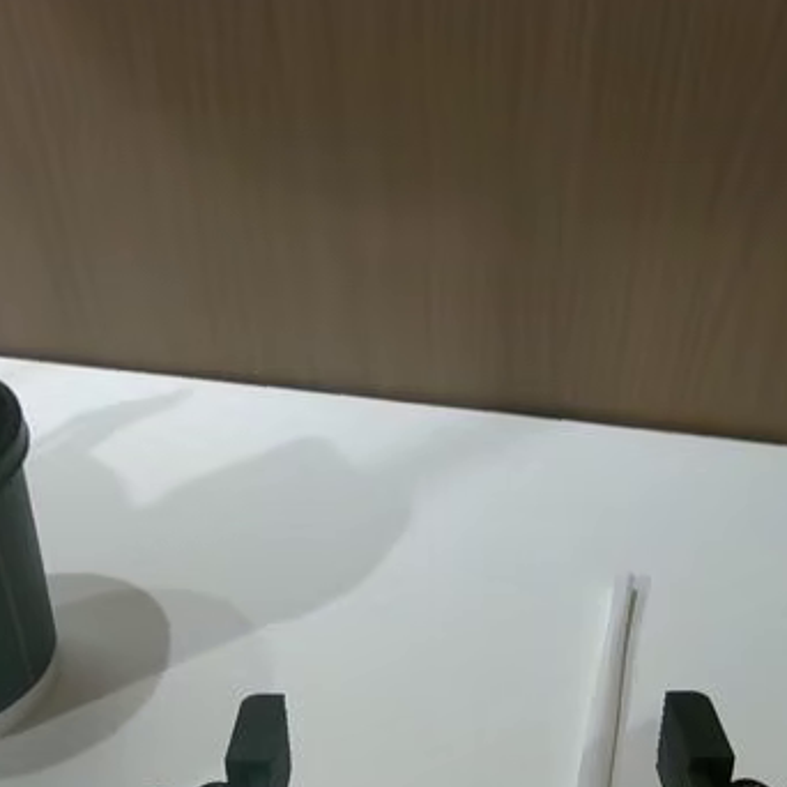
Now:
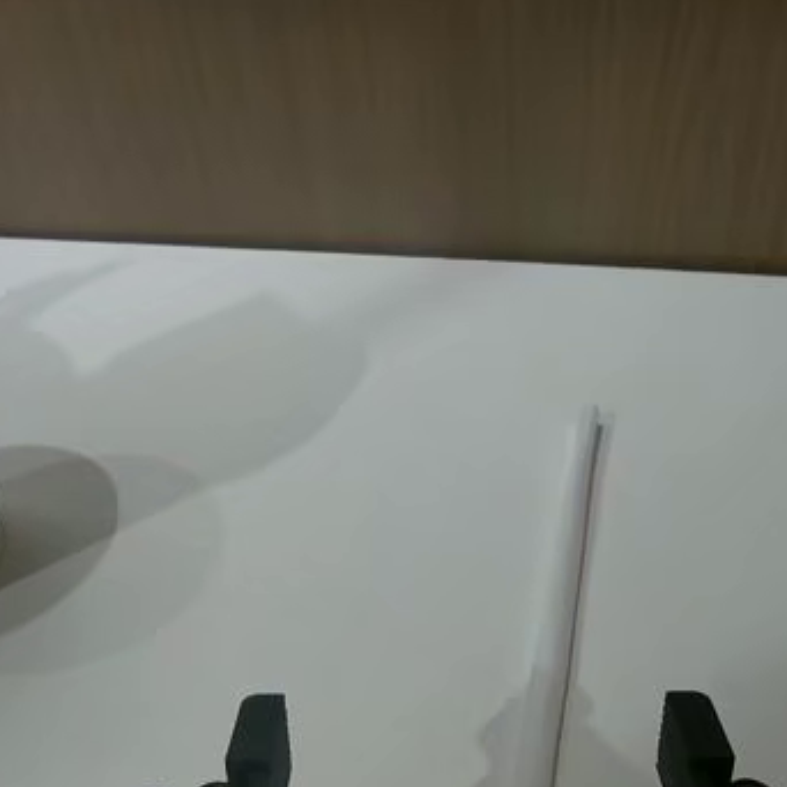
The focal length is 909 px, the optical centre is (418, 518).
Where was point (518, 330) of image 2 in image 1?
[557, 487]
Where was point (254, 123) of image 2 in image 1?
[317, 281]
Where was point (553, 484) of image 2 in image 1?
[589, 645]
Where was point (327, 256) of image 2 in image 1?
[376, 403]
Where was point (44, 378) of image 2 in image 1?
[104, 507]
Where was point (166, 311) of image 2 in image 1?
[222, 448]
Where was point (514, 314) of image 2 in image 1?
[553, 471]
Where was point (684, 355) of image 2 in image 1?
[716, 522]
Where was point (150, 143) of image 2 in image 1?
[219, 292]
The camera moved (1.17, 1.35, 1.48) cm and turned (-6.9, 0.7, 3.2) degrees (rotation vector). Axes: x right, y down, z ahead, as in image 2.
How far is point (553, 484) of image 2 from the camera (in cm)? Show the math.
Same point in image 1: (589, 645)
Lens distortion: small
With the camera's turn undone = (589, 645) rotated by (6.9, -0.7, -3.2) degrees = (580, 525)
Shift in y = 525 - 484 = 41 px
Pixels from centre = 525 - 518 = 7 px
Depth = (focal length * move down - pixels from centre * move ahead) / shift = (909 * 1.35 - 7 * 1.48) / 41 = (1227.15 - 10.36) / 41 = 1216.79 / 41 = 29.7 cm
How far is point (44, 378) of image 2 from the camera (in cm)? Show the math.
Same point in image 1: (104, 507)
Lens distortion: small
With the camera's turn undone = (104, 507) rotated by (6.9, -0.7, -3.2) degrees = (86, 415)
Shift in x = 86 - 44 = 42 px
Pixels from centre = 86 - 418 = -332 px
Depth = (focal length * move right - pixels from centre * move ahead) / shift = (909 * 1.17 - (-332) * 1.48) / 42 = (1063.53 - (-491.36)) / 42 = 1554.89 / 42 = 37.0 cm
